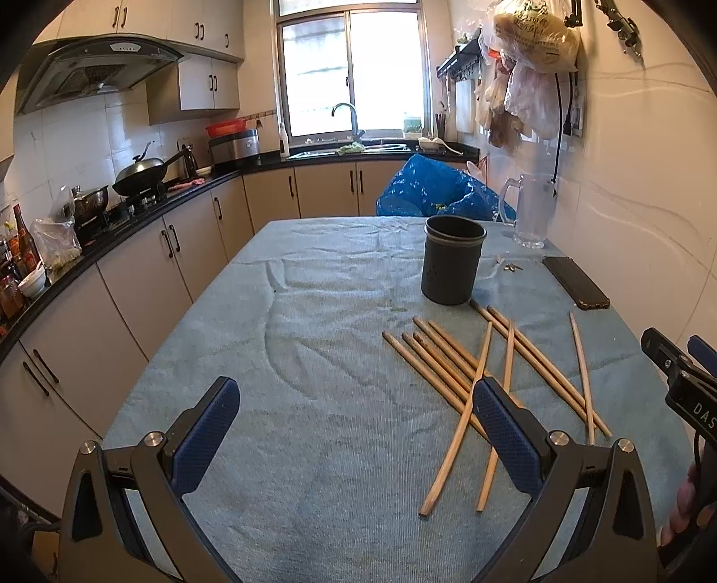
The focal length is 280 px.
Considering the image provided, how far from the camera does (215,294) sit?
1.325ft

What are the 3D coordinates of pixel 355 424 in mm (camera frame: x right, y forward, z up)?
(-2, 224, -109)

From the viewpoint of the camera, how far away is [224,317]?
1.166ft

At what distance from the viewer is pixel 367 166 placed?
142.5 centimetres

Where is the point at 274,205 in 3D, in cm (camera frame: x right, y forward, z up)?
(-51.9, 160.8, 58.6)

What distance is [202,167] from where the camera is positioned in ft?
5.375

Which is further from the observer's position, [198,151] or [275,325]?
[198,151]

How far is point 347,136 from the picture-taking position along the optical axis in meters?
1.874

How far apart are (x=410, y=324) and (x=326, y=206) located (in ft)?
4.618

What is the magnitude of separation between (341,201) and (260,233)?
3.430 ft

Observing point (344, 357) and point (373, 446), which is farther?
point (344, 357)

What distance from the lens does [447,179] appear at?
0.840 metres

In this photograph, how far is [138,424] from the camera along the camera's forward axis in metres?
0.203

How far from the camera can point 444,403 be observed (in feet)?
0.771

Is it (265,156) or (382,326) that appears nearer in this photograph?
(382,326)

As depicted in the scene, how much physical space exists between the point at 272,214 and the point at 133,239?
98.8 centimetres

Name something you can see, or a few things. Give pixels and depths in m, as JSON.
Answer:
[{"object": "blue-grey cloth", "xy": [314, 341], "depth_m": 0.313}, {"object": "dark grey cylindrical utensil holder", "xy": [453, 260], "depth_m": 0.320}]

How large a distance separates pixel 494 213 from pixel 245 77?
6.951ft
